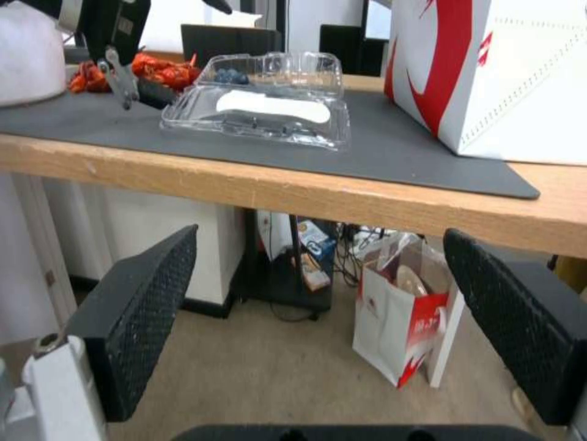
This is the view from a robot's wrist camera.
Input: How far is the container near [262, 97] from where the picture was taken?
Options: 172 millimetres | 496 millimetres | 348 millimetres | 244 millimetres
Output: 348 millimetres
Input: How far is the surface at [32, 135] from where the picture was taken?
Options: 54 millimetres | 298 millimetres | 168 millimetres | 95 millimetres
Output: 298 millimetres
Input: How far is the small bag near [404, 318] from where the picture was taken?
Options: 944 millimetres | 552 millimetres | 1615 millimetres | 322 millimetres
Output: 944 millimetres
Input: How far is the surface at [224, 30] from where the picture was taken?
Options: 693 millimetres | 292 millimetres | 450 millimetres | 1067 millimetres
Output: 693 millimetres
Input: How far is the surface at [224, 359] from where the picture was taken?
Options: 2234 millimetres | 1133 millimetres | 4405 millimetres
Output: 1133 millimetres
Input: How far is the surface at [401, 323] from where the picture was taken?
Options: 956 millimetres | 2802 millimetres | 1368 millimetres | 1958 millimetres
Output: 956 millimetres
